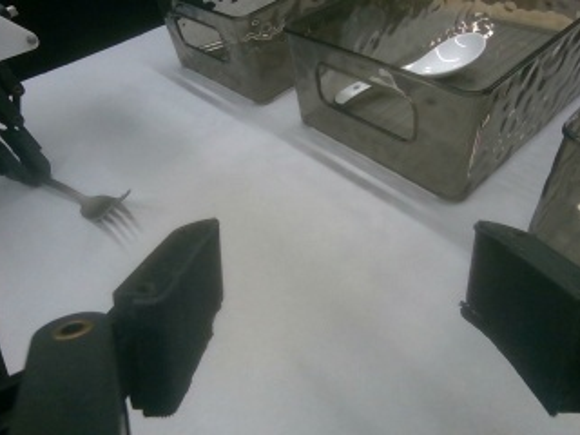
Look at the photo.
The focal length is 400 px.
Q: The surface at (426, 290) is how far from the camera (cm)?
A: 20.2cm
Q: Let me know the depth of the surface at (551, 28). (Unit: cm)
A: 36.0cm
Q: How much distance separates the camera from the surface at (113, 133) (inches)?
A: 14.1in
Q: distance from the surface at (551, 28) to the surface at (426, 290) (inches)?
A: 12.7in
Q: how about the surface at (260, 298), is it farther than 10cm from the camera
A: yes
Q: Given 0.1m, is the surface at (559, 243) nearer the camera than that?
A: no
